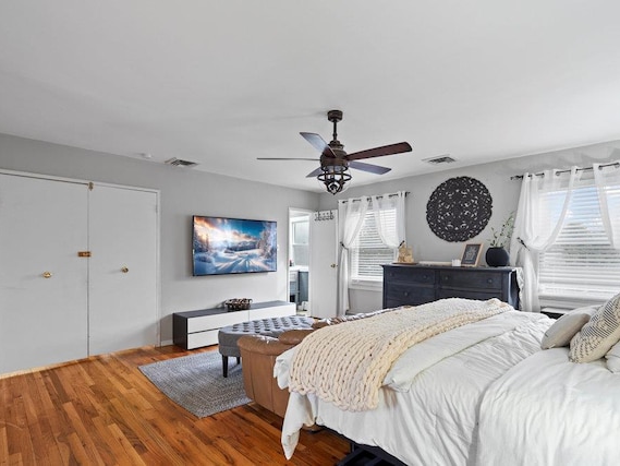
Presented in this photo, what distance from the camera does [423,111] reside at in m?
3.07

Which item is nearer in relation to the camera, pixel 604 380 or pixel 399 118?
pixel 604 380

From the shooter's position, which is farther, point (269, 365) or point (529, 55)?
point (269, 365)

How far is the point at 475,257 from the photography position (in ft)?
15.1

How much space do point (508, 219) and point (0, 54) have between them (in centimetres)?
514

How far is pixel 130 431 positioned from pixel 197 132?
8.81 feet

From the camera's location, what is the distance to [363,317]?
2.87m

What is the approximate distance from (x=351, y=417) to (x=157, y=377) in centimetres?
255

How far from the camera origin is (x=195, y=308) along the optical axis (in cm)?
526

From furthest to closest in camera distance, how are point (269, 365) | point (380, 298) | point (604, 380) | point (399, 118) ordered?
point (380, 298), point (399, 118), point (269, 365), point (604, 380)

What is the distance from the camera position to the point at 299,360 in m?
2.06

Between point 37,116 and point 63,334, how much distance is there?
2410mm

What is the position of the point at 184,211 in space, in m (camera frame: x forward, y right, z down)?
(5.19, -1.83, -0.32)

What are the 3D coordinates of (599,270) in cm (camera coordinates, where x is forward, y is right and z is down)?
(387, 318, 41)

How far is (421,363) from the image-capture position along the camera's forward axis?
173cm

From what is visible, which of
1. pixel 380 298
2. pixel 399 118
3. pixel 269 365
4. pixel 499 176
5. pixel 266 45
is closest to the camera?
pixel 266 45

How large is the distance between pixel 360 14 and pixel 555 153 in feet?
11.8

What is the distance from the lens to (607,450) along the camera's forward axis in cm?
118

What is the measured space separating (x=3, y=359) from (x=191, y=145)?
2.98 m

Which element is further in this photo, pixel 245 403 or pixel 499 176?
pixel 499 176

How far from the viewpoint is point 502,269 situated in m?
4.08

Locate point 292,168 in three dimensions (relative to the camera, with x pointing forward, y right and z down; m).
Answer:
(5.11, -0.25, -0.93)

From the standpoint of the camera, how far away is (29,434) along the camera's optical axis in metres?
2.55
